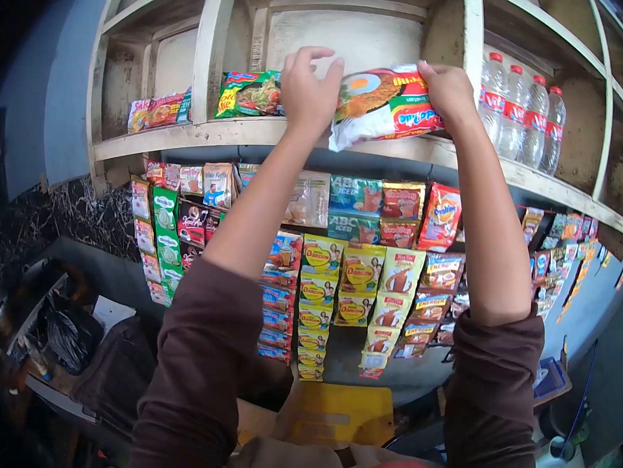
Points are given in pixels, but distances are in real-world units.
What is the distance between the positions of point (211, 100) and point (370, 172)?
446 mm

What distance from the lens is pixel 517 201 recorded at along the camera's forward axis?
527 mm

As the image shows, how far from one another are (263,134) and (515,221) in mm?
333

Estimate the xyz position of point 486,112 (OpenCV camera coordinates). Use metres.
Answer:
(0.336, -0.246, 0.333)

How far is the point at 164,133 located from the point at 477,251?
48.7 cm

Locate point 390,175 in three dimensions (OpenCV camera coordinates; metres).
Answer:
(0.213, -0.161, 0.611)

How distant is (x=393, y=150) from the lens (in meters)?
0.30

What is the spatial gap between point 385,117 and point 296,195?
0.926 ft

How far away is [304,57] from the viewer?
228 millimetres

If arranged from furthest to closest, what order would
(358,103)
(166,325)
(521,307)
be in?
1. (358,103)
2. (166,325)
3. (521,307)

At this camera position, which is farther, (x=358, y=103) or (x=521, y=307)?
(x=358, y=103)

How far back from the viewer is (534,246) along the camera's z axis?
0.46m

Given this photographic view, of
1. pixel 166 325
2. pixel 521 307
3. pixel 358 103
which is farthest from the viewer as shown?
pixel 358 103

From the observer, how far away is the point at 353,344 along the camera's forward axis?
996 mm

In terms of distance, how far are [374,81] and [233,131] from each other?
0.21 metres

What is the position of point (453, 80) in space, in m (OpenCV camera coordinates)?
(0.142, -0.163, 0.177)

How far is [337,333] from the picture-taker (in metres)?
0.99

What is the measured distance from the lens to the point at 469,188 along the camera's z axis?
0.624 feet

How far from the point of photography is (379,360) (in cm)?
69.4

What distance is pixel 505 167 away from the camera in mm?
269

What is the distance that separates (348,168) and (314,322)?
430mm
